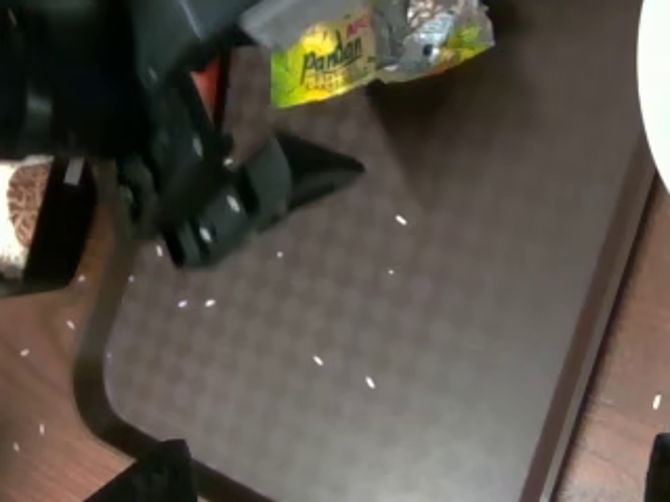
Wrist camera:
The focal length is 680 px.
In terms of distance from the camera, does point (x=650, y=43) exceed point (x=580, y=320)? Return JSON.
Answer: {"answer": false}
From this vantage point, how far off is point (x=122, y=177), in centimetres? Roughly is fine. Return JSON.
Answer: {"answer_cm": 26}
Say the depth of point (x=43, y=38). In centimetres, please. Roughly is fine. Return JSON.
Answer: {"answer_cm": 21}
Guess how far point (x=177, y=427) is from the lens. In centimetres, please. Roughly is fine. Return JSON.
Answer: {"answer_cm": 42}
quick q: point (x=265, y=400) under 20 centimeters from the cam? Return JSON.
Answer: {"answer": false}
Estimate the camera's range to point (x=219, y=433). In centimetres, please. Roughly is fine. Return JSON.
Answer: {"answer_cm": 40}
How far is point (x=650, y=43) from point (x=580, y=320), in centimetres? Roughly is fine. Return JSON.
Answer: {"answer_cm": 17}
